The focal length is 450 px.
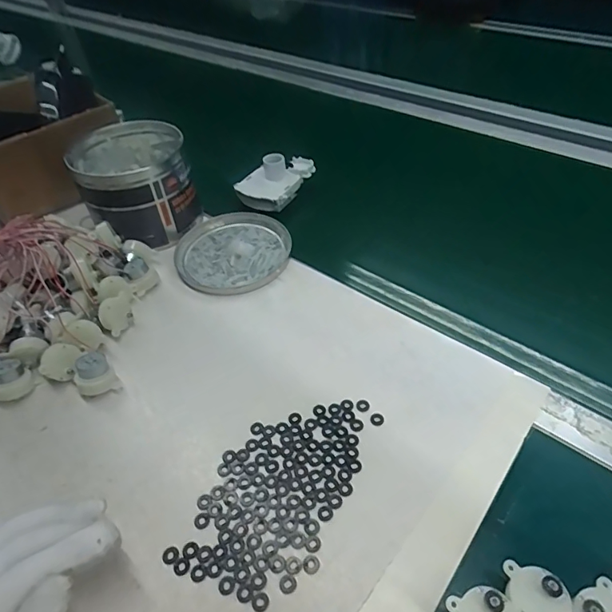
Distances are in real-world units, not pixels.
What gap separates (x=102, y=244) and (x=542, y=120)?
0.684m

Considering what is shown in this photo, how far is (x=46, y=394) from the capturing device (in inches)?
15.63

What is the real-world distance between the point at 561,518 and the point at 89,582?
0.314 metres

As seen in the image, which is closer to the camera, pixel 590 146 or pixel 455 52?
pixel 590 146

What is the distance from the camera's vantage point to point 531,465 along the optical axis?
33.1cm

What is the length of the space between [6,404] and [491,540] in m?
0.398

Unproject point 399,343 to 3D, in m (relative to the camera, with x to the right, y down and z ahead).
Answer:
(0.085, 0.035, 0.413)

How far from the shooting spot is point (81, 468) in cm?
34.6

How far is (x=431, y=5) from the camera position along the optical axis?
1165 mm

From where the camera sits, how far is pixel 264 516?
1.032 ft

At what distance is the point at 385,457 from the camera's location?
1.113 feet

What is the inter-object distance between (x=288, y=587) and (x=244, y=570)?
1.18 inches

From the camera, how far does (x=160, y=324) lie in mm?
454

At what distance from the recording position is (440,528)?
30.4 centimetres

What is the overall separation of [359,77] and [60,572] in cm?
90.2

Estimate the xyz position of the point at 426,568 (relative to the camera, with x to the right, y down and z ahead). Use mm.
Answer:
(77, 168, 288)

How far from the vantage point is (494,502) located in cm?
31.5

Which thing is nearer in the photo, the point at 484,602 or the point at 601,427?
the point at 484,602

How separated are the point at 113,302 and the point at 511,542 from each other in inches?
15.00

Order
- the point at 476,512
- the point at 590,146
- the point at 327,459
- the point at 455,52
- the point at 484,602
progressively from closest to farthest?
the point at 484,602, the point at 476,512, the point at 327,459, the point at 590,146, the point at 455,52

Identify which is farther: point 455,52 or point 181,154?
point 455,52

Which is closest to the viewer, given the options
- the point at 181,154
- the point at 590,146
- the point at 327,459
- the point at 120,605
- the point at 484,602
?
the point at 484,602

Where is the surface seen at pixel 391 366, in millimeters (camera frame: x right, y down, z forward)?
(75, 53, 394)
